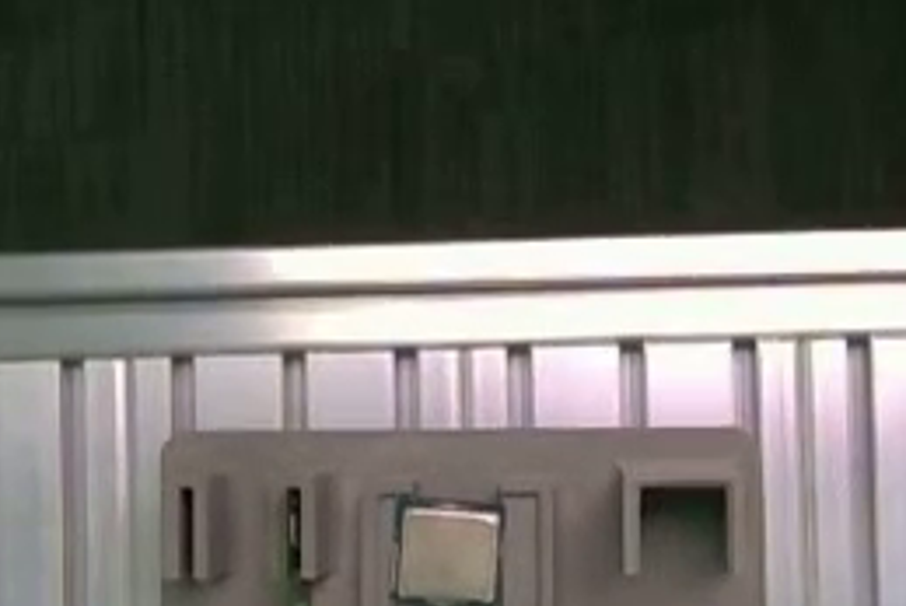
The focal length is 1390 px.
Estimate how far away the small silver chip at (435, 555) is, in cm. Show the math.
Real span ≈ 3.4 cm
Opposite edges: (398, 554), (499, 559)
Span in the image = √((499 − 398)² + (559 − 554)²) = 101 px
Distance from the camera = focal length × real span ÷ span in the image = 1390 × 3.4 ÷ 101 = 46.8 cm
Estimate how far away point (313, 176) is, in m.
1.302
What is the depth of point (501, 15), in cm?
130.7
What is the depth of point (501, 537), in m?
0.468
